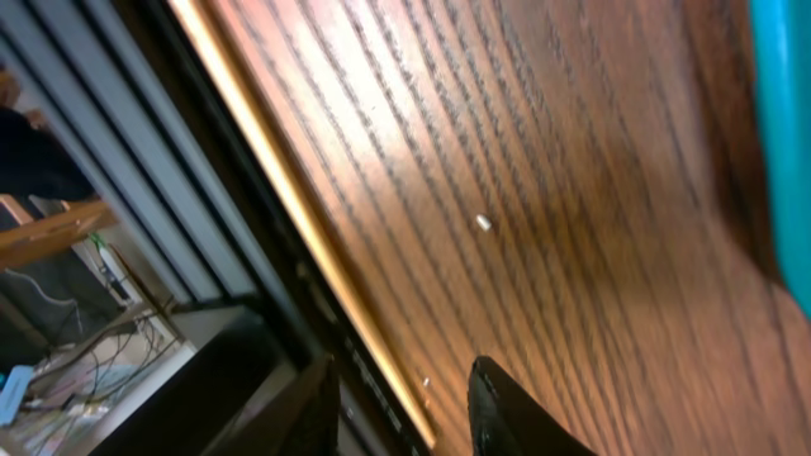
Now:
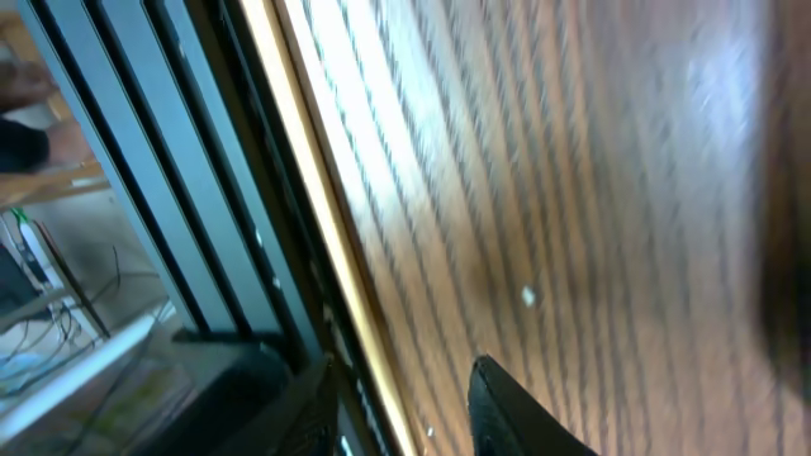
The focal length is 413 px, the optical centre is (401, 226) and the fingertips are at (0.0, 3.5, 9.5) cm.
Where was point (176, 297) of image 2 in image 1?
[168, 276]
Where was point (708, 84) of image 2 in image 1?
out of view
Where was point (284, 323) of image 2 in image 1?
[258, 284]
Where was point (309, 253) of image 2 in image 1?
[271, 216]
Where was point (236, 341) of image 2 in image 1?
[221, 306]
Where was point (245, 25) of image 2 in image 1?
out of view
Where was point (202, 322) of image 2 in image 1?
[191, 294]
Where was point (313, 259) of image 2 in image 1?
[276, 219]
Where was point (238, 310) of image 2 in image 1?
[220, 279]
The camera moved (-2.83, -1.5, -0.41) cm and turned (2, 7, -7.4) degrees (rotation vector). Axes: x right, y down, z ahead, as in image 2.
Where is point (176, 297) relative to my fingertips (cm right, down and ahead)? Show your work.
In image 1: (168, 276)
Lens distortion: small
Corrected for the turn = (168, 276) rotated by (-2, -7, 7.4) degrees = (89, 259)
Shift in x = 89 − 176 = -87 px
Pixels from centre = 89 − 401 = -312 px
Depth = (focal length × move right − pixels from centre × move ahead) ÷ shift = (413 × (-2.83) − (-312) × (-0.41)) ÷ (-87) = (-1168.79 − 127.92) ÷ (-87) = -1296.71 ÷ (-87) = 14.9 cm
Right of the camera = (x − centre x) × depth ÷ focal length = (176 − 401) × 14.9 ÷ 413 = -8.1 cm
Down from the camera = (y − centre y) × depth ÷ focal length = (297 − 226) × 14.9 ÷ 413 = 2.6 cm
From the fingertips = (right, down, depth) − fingertips = (-8.1, 2.6, 14.9) − (0.0, 3.5, 9.5) = (-8.1, -0.9, 5.4) cm
Between the fingers? no
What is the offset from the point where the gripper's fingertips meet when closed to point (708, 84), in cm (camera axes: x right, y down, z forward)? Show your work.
In image 1: out of view, so can't triangulate
Depth by eye ≈ 8.5 cm
Right of the camera = (x − centre x) × depth ÷ focal length = (708 − 401) × 8.5 ÷ 413 = 6.3 cm
Down from the camera = (y − centre y) × depth ÷ focal length = (84 − 226) × 8.5 ÷ 413 = -2.9 cm
From the fingertips = (right, down, depth) − fingertips = (6.3, -2.9, 8.5) − (0.0, 3.5, 9.5) = (6.3, -6.4, -1.0) cm
Between the fingers? no
